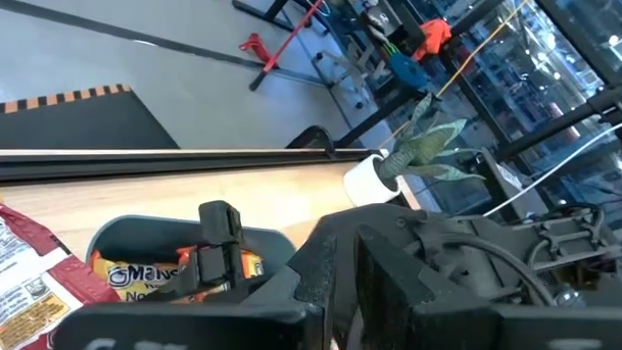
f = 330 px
<question>Guess how far the spot at pixel 16,31 is from the lens.</question>
<answer>130.0cm.</answer>
<question>delta depth the spot at pixel 223,125 vs the spot at pixel 565,233?</question>
<answer>152.8cm.</answer>
<question>I want to know how far the spot at pixel 48,226 is from the camera.</question>
<answer>29.1cm.</answer>
<question>Between the spot at pixel 376,214 and the spot at pixel 492,116, which is further from where the shot was taken?</question>
<answer>The spot at pixel 492,116.</answer>
<question>Estimate how far the spot at pixel 565,233 lies from the spot at pixel 223,125 in the physical scene.</question>
<answer>172.2cm.</answer>
<question>Tell me how far it is between the spot at pixel 48,226 and the spot at pixel 376,214.</question>
<answer>29.2cm.</answer>
